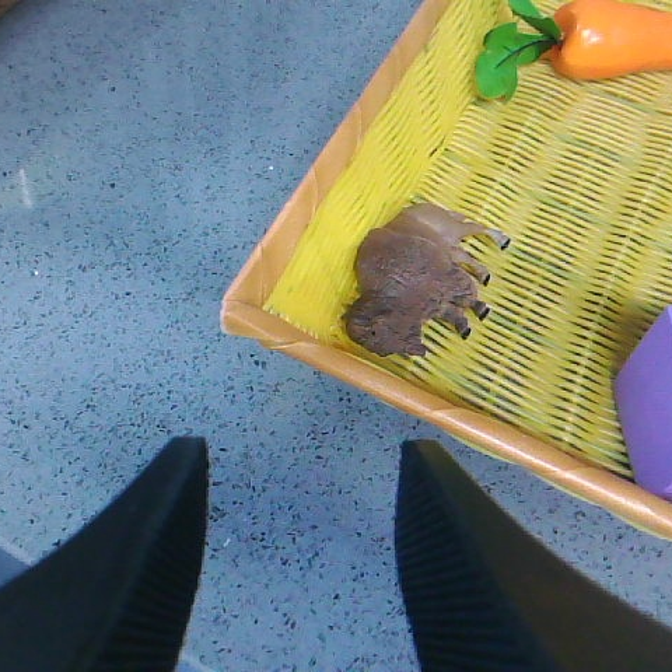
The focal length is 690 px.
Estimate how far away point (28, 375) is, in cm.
30.7
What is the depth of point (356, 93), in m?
0.403
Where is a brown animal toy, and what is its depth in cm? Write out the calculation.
Pixel: (417, 276)
Edge pixels: (356, 265), (484, 303)
Apparent size = √((484 − 356)² + (303 − 265)²) = 134 px
Actual size ≈ 5.6 cm
Depth = focal length × actual size ÷ apparent size = 690 × 5.6 ÷ 134 = 28.8 cm
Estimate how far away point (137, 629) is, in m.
0.073
